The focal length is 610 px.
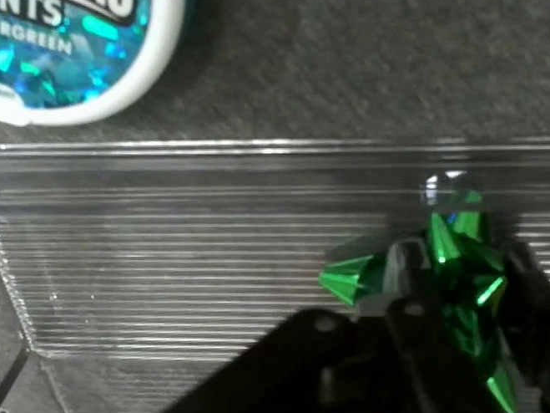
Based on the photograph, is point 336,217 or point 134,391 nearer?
point 336,217

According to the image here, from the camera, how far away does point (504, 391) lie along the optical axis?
15.2 cm

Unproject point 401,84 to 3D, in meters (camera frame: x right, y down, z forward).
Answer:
(0.033, -0.032, 0.156)

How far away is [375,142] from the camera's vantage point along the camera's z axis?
165 mm

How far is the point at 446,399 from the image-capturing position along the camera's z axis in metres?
0.089

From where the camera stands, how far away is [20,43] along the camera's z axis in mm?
149

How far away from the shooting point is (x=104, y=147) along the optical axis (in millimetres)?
181

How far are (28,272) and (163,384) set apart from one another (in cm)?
6.1

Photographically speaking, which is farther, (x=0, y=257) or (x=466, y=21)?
(x=0, y=257)

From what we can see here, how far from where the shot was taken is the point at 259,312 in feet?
0.666

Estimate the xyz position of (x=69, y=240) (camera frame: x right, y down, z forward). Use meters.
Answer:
(-0.063, 0.011, 0.200)

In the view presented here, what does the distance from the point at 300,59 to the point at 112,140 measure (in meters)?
0.059

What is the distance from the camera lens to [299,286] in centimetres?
19.4

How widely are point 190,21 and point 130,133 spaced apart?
38 millimetres

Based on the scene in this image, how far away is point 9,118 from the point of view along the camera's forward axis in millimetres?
160

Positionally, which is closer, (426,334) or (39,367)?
(426,334)

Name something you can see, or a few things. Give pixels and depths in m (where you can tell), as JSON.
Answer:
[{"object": "clear plastic tray", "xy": [158, 291]}, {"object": "shiny green bow", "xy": [474, 266], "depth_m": 0.154}]

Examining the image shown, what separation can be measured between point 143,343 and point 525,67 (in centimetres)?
15.3
